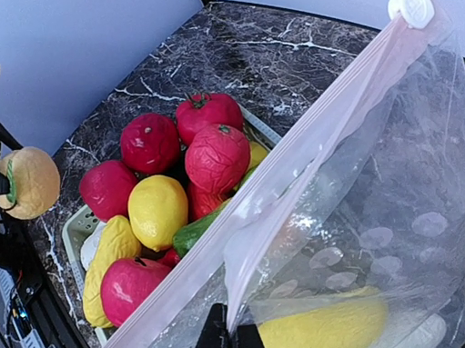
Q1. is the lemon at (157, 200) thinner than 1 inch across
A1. Nope.

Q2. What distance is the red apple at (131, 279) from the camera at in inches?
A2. ~9.2 inches.

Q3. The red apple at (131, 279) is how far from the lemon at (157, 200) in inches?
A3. ~3.5 inches.

